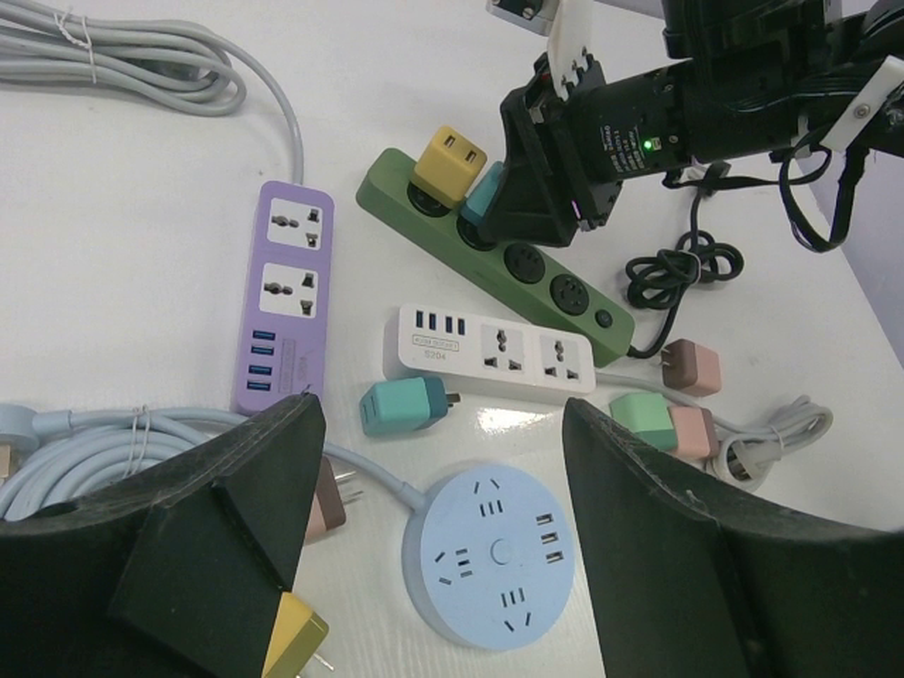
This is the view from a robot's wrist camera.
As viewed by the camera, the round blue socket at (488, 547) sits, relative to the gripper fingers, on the right.
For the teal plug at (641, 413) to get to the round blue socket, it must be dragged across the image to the left.
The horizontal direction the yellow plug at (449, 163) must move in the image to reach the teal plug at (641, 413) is right.
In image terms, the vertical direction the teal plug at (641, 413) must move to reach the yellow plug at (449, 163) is up.
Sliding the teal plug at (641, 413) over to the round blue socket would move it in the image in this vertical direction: down.
